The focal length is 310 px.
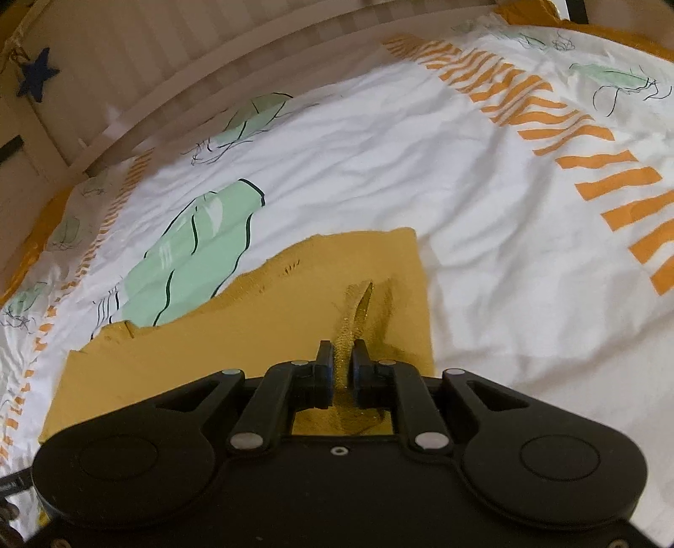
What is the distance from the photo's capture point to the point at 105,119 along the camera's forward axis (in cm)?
85.3

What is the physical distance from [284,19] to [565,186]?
0.967m

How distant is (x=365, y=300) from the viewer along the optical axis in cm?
16.0

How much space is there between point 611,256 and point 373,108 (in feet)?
1.225

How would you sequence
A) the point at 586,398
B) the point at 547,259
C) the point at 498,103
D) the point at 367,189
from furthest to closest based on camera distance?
the point at 498,103, the point at 367,189, the point at 547,259, the point at 586,398

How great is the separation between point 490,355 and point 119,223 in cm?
78.3

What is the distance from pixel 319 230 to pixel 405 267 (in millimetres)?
95

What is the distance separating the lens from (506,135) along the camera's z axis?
0.234 m

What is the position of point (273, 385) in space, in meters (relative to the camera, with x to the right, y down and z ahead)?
(-0.019, 0.029, 0.082)

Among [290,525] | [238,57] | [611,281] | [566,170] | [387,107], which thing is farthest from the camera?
[238,57]

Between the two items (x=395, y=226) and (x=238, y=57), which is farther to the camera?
(x=238, y=57)

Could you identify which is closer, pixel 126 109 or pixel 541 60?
pixel 541 60

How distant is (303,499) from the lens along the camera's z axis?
42 mm

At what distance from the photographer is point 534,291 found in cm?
14.1

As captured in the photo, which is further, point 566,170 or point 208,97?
point 208,97

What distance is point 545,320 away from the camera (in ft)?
0.421

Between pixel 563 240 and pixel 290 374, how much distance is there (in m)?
0.164

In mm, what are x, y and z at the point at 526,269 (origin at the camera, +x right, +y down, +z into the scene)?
(100, -4, 150)

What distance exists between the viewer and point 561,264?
14.1 cm

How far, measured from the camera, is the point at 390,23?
2.401 ft

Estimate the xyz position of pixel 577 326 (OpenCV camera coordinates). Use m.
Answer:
(0.111, 0.023, 0.118)

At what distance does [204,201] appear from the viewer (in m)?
0.396

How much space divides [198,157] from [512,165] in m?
0.673
